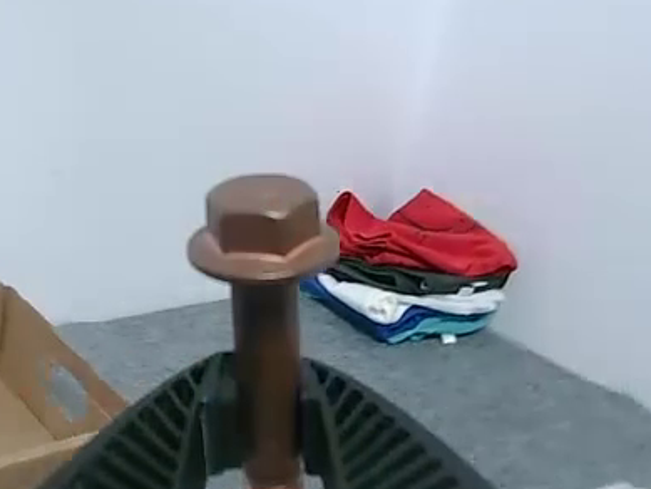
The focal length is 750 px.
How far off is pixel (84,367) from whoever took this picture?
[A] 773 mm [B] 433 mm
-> [B]
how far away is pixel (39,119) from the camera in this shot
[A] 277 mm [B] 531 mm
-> [B]
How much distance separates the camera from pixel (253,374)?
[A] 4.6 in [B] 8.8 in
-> [A]
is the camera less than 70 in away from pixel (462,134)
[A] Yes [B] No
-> [A]
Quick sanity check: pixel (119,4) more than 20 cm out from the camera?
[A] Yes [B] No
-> [A]
